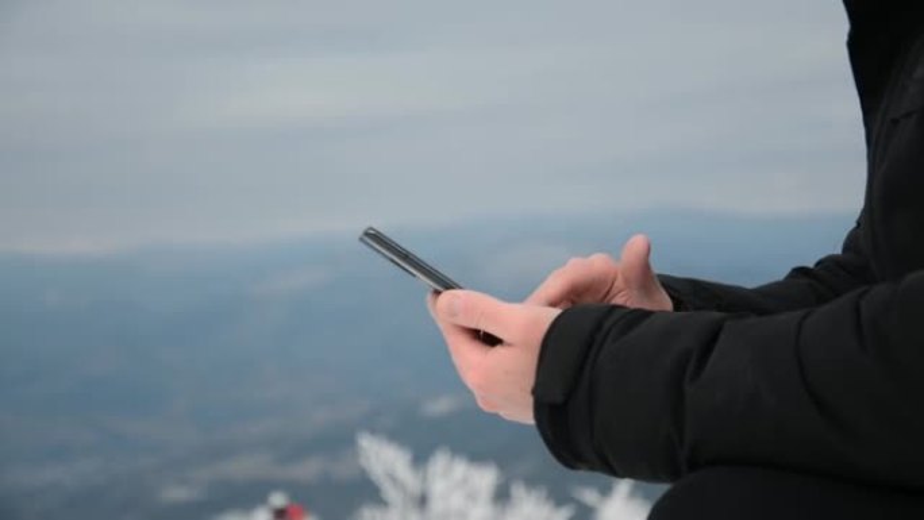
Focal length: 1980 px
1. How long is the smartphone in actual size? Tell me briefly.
0.15 metres or so.
